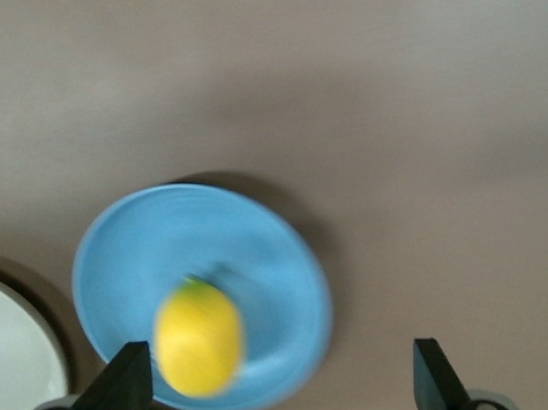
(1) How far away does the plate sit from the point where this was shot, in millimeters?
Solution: 334 mm
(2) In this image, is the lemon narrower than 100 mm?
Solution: Yes
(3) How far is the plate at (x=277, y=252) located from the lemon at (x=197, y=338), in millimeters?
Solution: 81 mm
